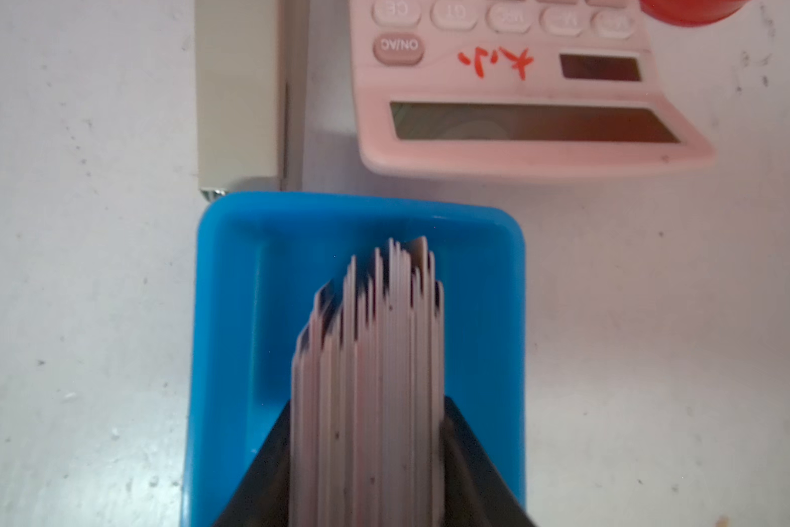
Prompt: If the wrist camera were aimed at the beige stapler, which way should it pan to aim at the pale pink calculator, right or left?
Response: right

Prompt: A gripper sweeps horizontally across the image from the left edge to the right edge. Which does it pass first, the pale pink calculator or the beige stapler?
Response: the beige stapler

